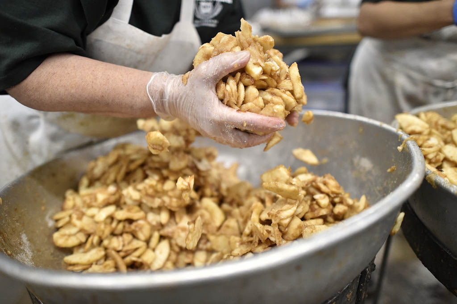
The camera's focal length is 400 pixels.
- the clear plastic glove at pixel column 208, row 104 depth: 21.6 inches
